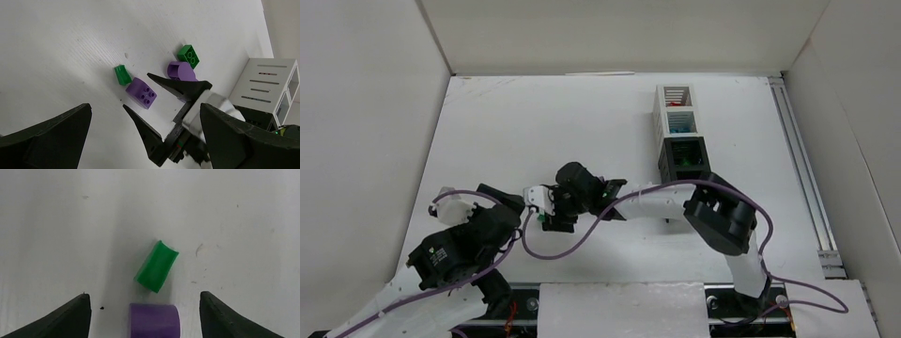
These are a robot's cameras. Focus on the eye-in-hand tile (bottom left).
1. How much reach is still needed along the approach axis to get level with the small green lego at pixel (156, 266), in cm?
3.1
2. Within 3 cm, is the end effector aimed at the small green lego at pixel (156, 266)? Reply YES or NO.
YES
